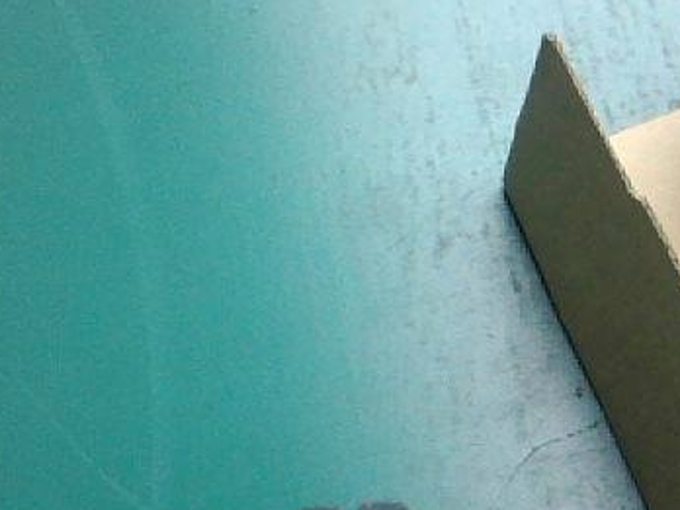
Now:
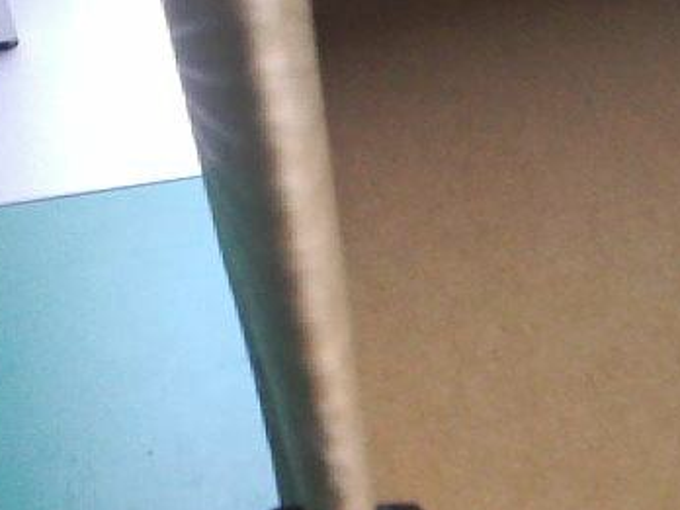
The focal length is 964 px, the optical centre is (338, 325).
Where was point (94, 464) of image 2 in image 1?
out of view
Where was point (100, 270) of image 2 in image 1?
out of view
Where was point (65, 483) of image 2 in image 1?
out of view
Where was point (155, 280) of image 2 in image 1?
out of view
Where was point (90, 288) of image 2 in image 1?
out of view
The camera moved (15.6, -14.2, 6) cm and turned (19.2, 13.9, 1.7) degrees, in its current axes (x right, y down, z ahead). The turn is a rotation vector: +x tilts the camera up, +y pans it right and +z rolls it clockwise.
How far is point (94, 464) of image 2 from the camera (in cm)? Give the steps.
Same point in image 1: out of view, so can't triangulate
Estimated depth: about 45.6 cm
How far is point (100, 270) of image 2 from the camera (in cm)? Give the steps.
Same point in image 1: out of view, so can't triangulate
Estimated depth: about 52.8 cm
